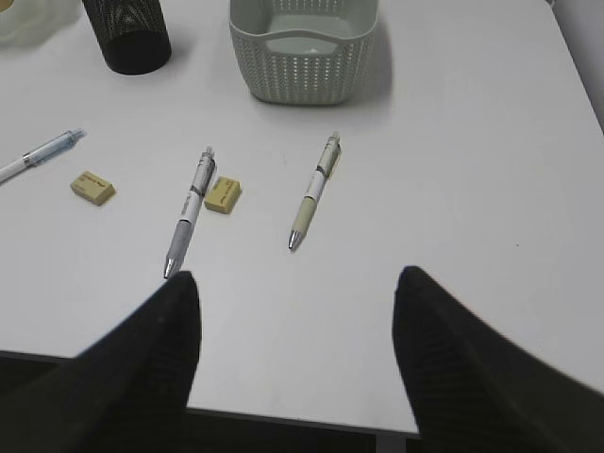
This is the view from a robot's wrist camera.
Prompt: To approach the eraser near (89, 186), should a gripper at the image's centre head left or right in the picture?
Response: Left.

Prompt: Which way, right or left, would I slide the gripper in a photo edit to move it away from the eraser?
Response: Right.

